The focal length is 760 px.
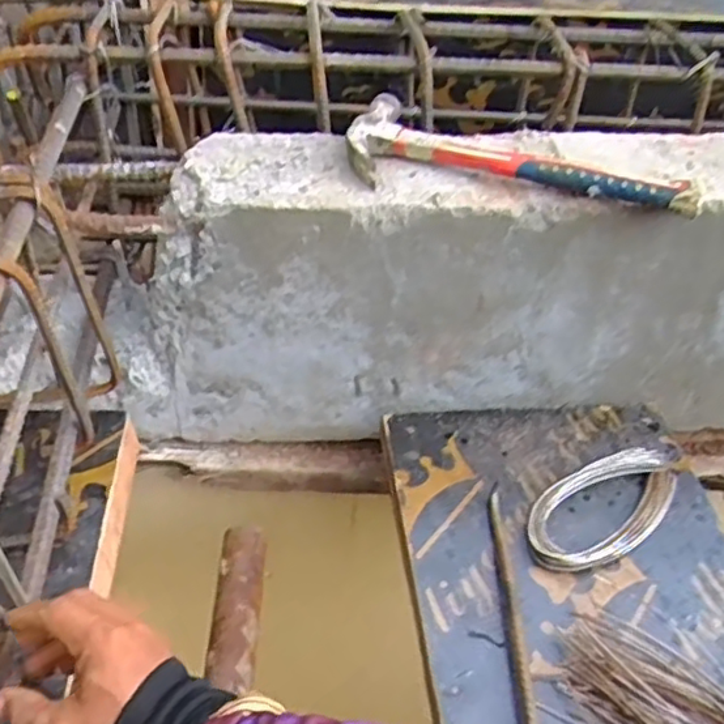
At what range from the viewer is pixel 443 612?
0.632 meters

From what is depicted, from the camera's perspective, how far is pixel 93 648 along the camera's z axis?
1.426 feet

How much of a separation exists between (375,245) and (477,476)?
0.804 feet

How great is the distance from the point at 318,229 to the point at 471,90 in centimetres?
45.2

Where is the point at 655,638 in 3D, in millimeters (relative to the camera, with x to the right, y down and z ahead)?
(236, 222, 608)

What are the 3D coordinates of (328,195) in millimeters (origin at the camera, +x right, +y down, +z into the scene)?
(-30, -148, 673)

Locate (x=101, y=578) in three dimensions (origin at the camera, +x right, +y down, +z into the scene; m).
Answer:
(-0.233, 0.193, 0.675)

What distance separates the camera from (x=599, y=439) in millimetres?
794

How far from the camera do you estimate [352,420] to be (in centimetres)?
82.9

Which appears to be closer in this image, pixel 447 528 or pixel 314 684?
pixel 447 528

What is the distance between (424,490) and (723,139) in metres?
0.484

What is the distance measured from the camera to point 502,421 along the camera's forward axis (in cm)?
79.9

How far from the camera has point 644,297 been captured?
739 millimetres

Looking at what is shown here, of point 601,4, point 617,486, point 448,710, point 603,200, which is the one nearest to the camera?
point 448,710

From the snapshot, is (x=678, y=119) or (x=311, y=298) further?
(x=678, y=119)

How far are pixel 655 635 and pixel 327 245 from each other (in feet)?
1.418

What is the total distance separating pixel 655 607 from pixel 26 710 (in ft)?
1.611

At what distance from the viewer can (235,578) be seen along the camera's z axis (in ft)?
2.508

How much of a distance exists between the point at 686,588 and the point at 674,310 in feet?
0.877

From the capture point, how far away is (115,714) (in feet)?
1.389

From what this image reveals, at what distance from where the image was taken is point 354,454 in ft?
2.821

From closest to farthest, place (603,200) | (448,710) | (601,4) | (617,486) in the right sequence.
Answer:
(448,710) → (603,200) → (617,486) → (601,4)

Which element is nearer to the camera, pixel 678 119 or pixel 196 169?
pixel 196 169
